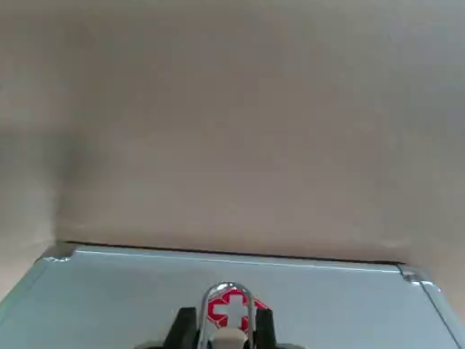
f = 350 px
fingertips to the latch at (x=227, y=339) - 0.006 meters.
